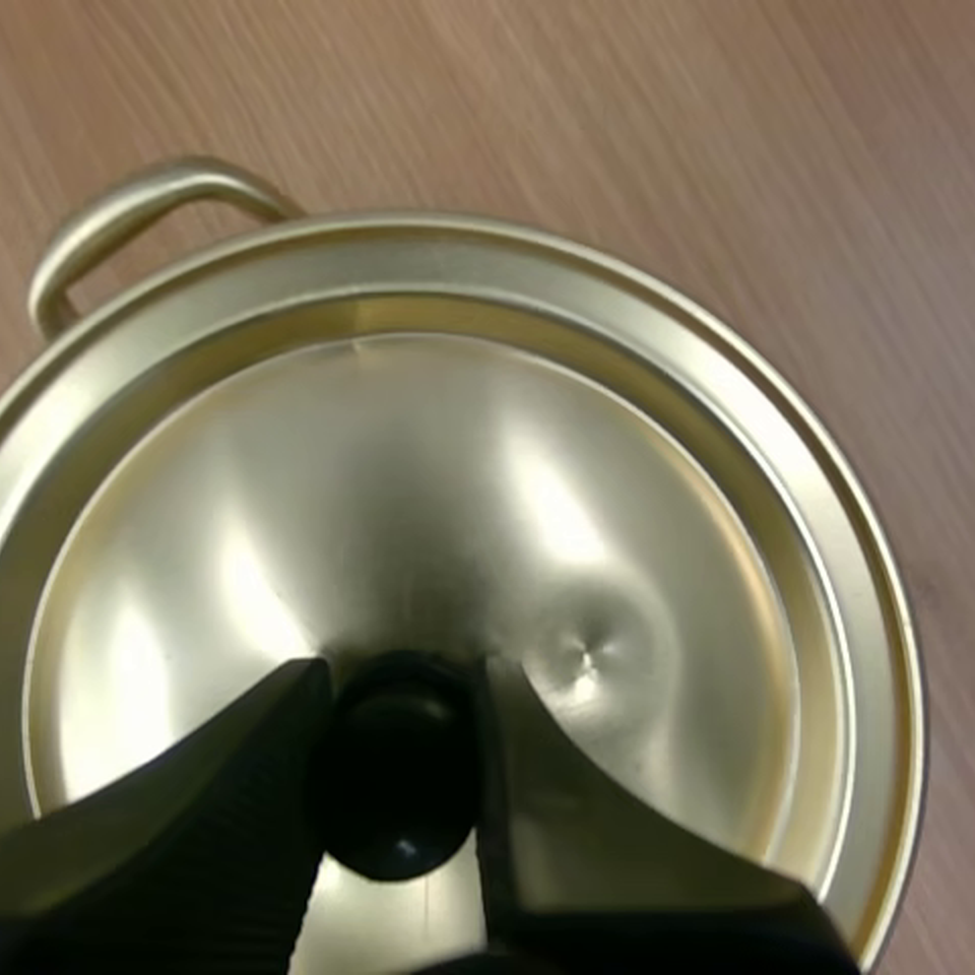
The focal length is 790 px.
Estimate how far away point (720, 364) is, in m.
0.137
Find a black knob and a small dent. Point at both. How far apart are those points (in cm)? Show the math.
Black knob: pixel (399, 803), depth ≈ 11.3 cm
Small dent: pixel (586, 655), depth ≈ 14.7 cm
Offset across the image ≈ 3.4 cm
Depth offset = 14.7 - 11.3 = 3.4 cm
Straight-line distance = √(offset across the image² + depth offset²) = √(3.4² + 3.4²) = 4.8 cm
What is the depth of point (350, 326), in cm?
14.5
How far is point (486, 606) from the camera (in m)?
0.147
